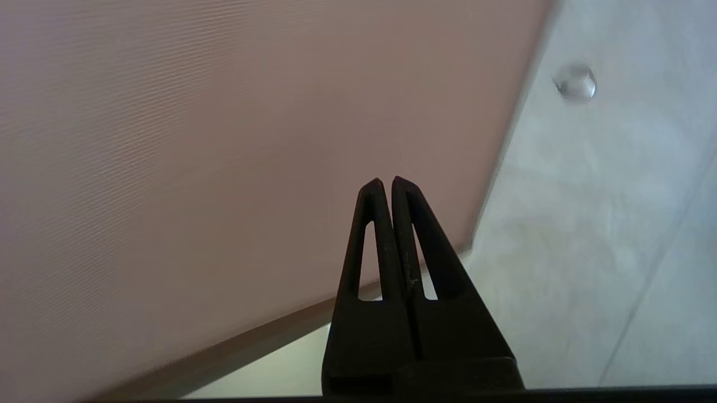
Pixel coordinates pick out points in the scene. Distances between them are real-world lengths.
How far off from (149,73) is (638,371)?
0.819 meters

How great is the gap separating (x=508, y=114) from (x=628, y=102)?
195mm

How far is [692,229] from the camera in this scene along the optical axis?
0.580 metres

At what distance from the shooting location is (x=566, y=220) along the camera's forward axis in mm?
671

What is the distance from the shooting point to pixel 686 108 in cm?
59.0

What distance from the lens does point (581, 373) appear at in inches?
26.04

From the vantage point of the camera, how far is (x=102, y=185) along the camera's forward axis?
0.887 ft

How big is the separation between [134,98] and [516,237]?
2.207 feet

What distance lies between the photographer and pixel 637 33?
624 mm

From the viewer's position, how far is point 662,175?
60.1 cm

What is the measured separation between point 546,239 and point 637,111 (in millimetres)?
267

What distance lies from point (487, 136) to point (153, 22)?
562 millimetres

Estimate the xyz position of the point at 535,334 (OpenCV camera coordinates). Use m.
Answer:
(0.343, 0.249, 0.697)

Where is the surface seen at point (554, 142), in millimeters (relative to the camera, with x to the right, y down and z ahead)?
(372, -121, 685)

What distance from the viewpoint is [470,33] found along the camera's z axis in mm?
497

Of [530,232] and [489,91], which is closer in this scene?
[489,91]

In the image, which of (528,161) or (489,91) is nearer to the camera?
(489,91)

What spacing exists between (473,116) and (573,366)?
1.632ft

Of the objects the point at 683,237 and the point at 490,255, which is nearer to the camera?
the point at 683,237

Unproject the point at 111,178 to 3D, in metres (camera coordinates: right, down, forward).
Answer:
(-0.186, -0.020, 0.272)

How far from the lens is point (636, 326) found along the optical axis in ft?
2.016
